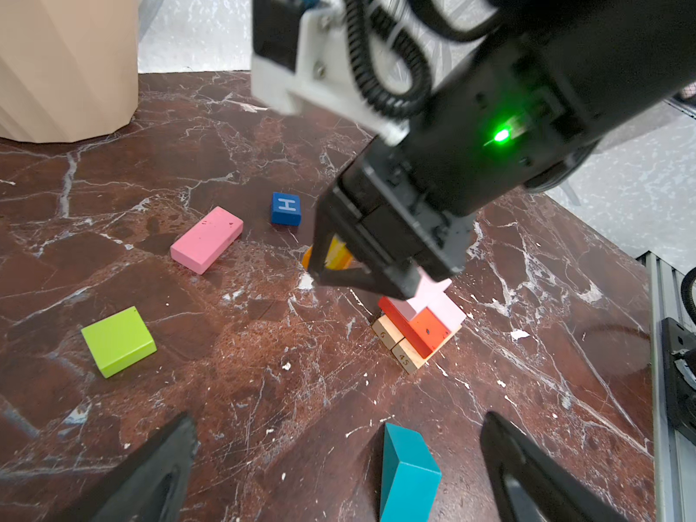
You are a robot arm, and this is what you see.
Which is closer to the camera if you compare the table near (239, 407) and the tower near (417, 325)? the table
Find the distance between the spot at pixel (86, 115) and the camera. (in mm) 265 millimeters
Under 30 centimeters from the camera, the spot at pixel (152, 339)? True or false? true
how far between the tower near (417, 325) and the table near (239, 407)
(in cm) 15 centimeters
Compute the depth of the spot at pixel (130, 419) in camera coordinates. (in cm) 17 centimeters
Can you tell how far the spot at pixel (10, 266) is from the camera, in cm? 20 centimeters
